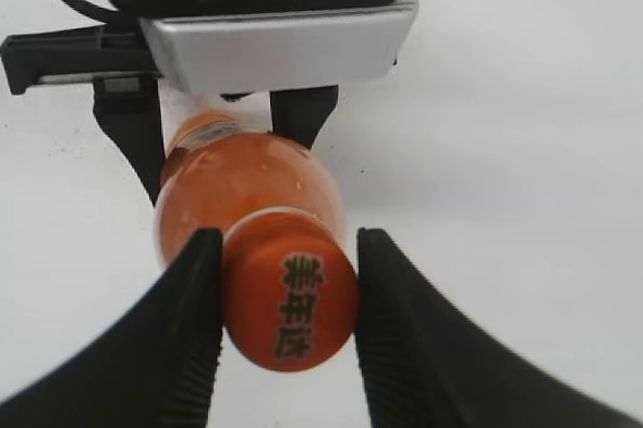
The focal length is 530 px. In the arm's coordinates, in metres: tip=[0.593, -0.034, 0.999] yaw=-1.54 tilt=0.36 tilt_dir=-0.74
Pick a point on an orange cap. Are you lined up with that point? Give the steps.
Orange cap: pixel (292, 303)
Spot straight below the gripper: (291, 273)
Offset right in the picture ≈ -0.004 m
Offset up in the picture ≈ 0.001 m
Picture right, in the arm's axes = (cos(yaw), sin(yaw)) = (cos(-1.54), sin(-1.54)) = (0.031, -1.000)
Picture up, in the arm's axes = (-sin(yaw), cos(yaw)) = (1.000, 0.031)
Move = offset right × picture right + offset up × picture up = -0.004 × (0.031, -1.000) + 0.001 × (1.000, 0.031) = (0.001, 0.004) m
New position = tip + move = (0.593, -0.034) + (0.001, 0.004) = (0.594, -0.030) m
Distance to move = √(0.001² + 0.004²) = 0.004 m
Lined up (within 0.02 m)? 0.004 < 0.02, so yes
